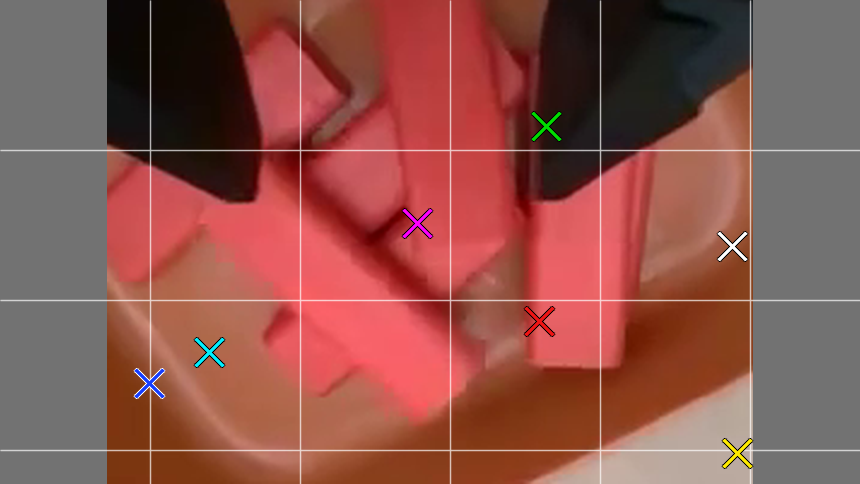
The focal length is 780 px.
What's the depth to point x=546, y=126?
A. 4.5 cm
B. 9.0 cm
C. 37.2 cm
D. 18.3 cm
B
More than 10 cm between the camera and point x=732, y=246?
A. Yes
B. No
A
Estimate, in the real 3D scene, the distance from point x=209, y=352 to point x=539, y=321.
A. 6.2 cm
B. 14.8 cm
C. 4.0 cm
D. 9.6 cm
D
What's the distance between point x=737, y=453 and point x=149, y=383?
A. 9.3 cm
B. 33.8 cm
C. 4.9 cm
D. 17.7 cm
D
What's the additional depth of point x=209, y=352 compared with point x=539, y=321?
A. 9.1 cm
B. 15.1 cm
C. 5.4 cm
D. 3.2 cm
D
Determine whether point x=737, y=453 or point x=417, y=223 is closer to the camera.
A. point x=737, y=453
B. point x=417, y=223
B
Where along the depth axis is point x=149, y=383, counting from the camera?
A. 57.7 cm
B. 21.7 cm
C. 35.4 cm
B
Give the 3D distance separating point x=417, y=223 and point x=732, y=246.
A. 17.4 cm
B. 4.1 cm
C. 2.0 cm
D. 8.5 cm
D
